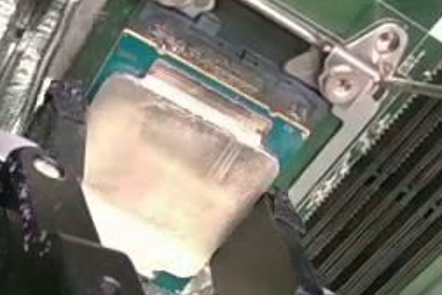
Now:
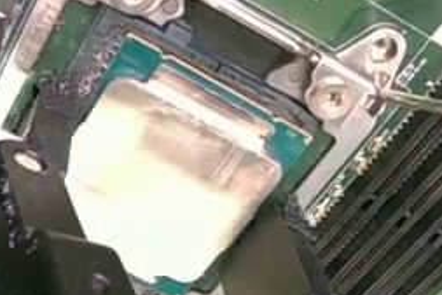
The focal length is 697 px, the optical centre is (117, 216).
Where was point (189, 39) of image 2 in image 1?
[218, 29]
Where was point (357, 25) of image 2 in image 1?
[365, 20]
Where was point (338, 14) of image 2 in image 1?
[348, 10]
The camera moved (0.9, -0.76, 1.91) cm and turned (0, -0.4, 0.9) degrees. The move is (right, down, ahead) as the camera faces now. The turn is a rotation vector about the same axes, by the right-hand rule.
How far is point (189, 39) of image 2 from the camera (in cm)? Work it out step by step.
Same point in image 1: (218, 29)
Lens distortion: small
Without the rotation = (218, 29) rotated by (0, 0.4, -0.9) degrees = (220, 27)
Parallax in x = 220 - 189 = 31 px
Pixels from centre = 220 - 117 = 103 px
Depth = (focal length × move right - pixels from centre × move ahead) / parallax = (697 × 0.9 - 103 × 1.91) / 31 = (627.3 - 196.73) / 31 = 430.57 / 31 = 13.9 cm
